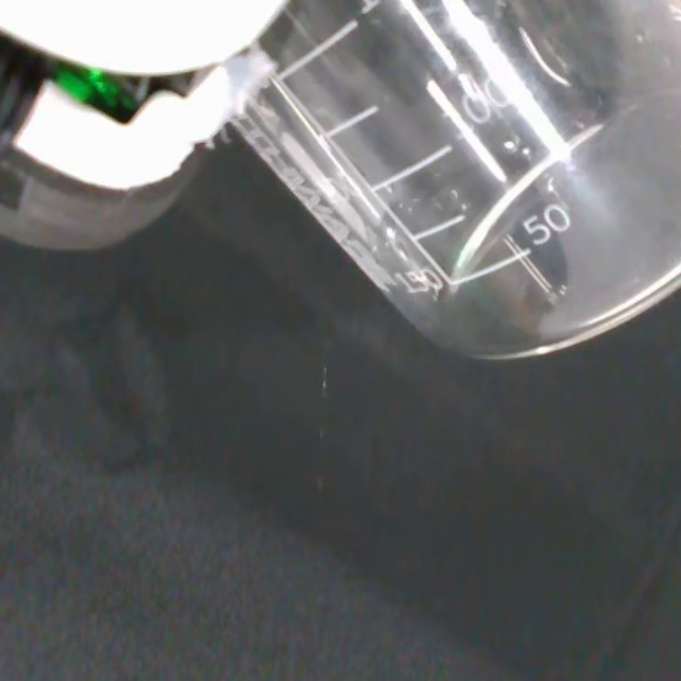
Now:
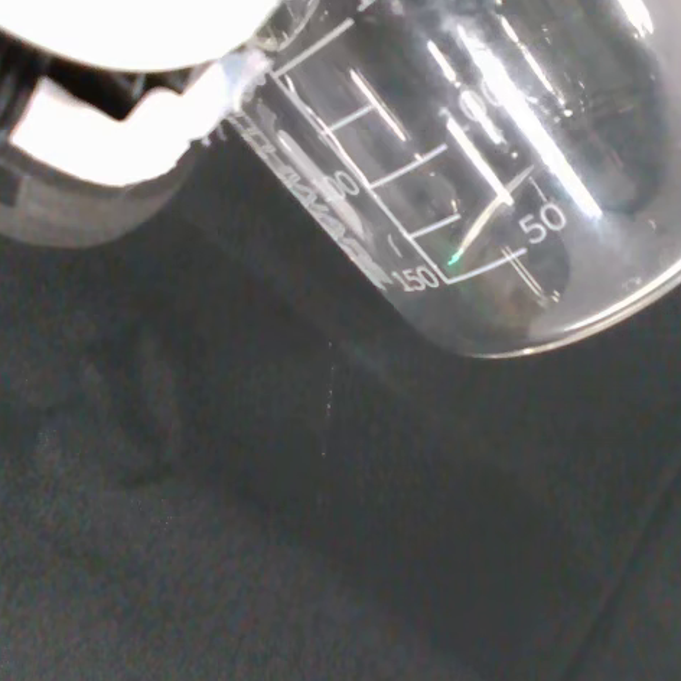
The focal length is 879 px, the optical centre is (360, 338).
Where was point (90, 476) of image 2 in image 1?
[72, 462]
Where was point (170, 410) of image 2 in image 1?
[155, 391]
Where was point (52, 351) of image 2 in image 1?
[26, 331]
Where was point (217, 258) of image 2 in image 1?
[195, 232]
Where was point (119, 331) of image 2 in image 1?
[95, 309]
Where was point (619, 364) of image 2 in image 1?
[639, 335]
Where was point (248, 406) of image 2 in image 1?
[238, 386]
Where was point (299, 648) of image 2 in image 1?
[307, 643]
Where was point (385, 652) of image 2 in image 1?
[402, 648]
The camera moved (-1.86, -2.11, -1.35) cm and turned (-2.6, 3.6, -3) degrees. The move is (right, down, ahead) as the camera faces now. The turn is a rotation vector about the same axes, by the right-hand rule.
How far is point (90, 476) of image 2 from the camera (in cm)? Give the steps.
Same point in image 1: (72, 462)
Lens distortion: small
Corrected for the turn = (72, 462) rotated by (2.6, -3.6, 3) degrees = (6, 407)
Shift in x = 6 - 90 = -84 px
Pixels from centre = 6 - 360 = -354 px
Depth = (focal length · move right - pixels from centre · move ahead) / shift = (879 · (-1.86) - (-354) · (-1.35)) / (-84) = (-1634.94 - 477.9) / (-84) = -2112.84 / (-84) = 25.2 cm
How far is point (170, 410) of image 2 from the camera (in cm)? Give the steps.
Same point in image 1: (155, 391)
Lens distortion: small
Corrected for the turn = (155, 391) rotated by (2.6, -3.6, 3) degrees = (95, 339)
Shift in x = 95 - 170 = -75 px
Pixels from centre = 95 - 360 = -265 px
Depth = (focal length · move right - pixels from centre · move ahead) / shift = (879 · (-1.86) - (-265) · (-1.35)) / (-75) = (-1634.94 - 357.75) / (-75) = -1992.69 / (-75) = 26.6 cm
